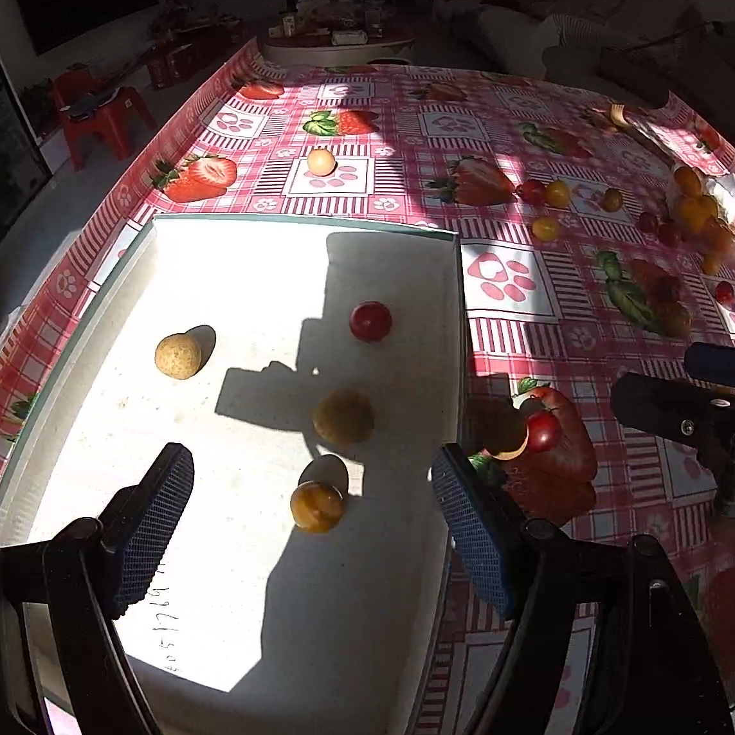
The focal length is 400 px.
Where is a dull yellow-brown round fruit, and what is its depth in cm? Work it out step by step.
Location: (177, 355)
Opposite edges: (178, 334), (178, 379)
Size in the image = 379 − 334 = 45 px
Physical size ≈ 2.4 cm
Depth = focal length × physical size / size in the image = 400 × 2.4 / 45 = 21.3 cm
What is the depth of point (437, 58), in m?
1.926
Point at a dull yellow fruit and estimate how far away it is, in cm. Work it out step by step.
Location: (345, 419)
Opposite edges: (313, 422), (372, 411)
Size in the image = √((372 − 313)² + (422 − 411)²) = 60 px
Physical size ≈ 2.6 cm
Depth = focal length × physical size / size in the image = 400 × 2.6 / 60 = 17.3 cm
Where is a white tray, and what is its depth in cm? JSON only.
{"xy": [267, 628], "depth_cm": 13.5}
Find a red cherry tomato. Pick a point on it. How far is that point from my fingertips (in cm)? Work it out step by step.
Where the fingertips would meet: pixel (311, 447), depth ≈ 13.1 cm
Red cherry tomato: pixel (370, 320), depth ≈ 20.2 cm
Forward = object depth − fingertip depth = 20.2 − 13.1 = 7.1 cm
Right of the fingertips ≈ 3.0 cm
Down from the fingertips ≈ -4.7 cm
Distance = √(forward² + right² + down²) = √(7.1² + 3.0² + (-4.7)²) = 9.0 cm
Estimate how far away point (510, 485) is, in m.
0.162
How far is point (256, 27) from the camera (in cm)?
314.8
